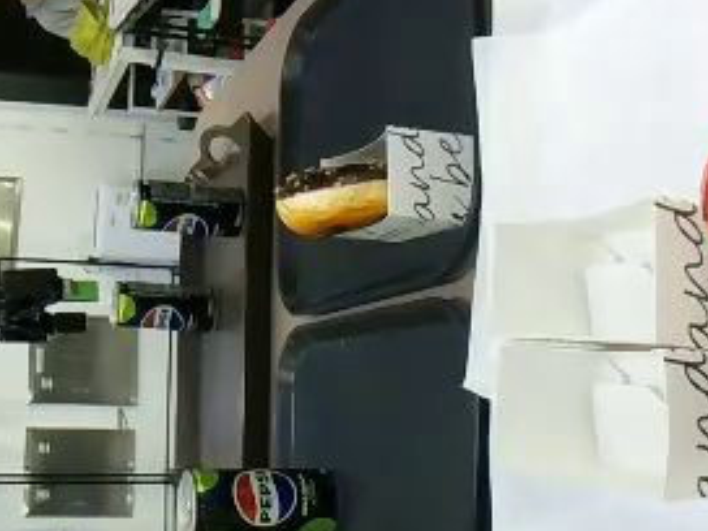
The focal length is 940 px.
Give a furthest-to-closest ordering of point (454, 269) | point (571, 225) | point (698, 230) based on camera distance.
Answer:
point (454, 269) → point (571, 225) → point (698, 230)

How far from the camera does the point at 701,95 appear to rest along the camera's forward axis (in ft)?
1.13

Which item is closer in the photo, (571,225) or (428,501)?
(571,225)

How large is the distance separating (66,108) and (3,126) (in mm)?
267

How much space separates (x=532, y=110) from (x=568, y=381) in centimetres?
12.5

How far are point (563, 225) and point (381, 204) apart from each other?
5.79 inches

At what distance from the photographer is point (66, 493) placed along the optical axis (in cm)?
354.7

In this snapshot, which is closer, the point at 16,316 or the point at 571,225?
the point at 571,225

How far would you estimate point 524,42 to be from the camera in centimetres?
43.8

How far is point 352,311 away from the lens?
0.69 meters

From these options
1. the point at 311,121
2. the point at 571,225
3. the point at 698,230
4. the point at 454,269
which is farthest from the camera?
the point at 311,121

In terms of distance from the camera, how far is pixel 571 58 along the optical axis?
41.3 cm

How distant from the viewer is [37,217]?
3.63 metres

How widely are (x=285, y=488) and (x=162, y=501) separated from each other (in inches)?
125.85

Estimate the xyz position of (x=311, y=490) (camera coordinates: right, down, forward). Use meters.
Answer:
(-0.031, 0.165, 0.678)

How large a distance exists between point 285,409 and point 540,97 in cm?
45.4

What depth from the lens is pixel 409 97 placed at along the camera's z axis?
24.56 inches

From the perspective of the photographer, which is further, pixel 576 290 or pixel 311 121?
pixel 311 121

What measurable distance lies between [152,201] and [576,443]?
0.60 metres

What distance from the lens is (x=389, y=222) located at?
0.53m

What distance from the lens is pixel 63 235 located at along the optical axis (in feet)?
12.03

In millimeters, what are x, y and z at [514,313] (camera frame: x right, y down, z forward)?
(73, 21, 425)

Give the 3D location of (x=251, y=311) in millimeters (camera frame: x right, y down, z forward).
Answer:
(-96, 42, 879)
